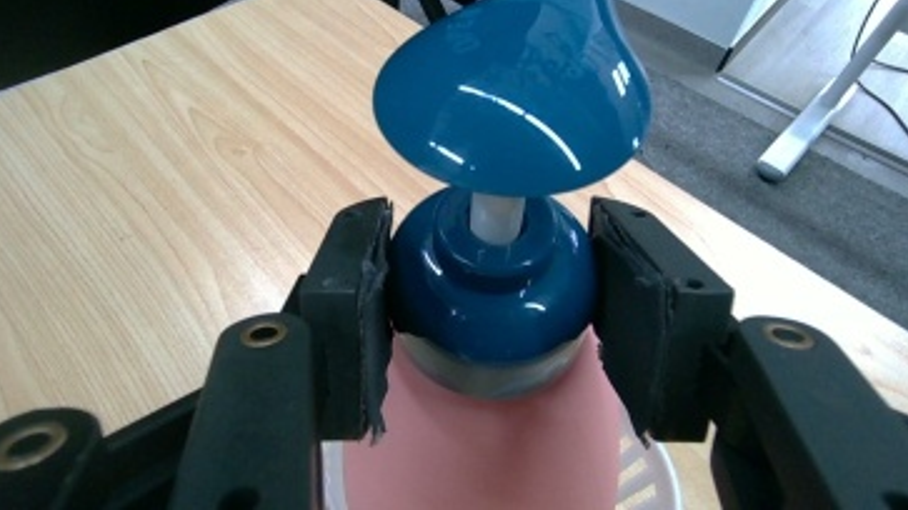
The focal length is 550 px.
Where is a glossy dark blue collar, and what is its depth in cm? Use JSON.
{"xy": [489, 278], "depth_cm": 7.5}
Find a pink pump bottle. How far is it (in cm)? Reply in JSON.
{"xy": [481, 441], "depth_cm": 8.9}
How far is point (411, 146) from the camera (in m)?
0.06
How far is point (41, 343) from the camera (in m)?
0.28
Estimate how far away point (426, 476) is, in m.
0.09
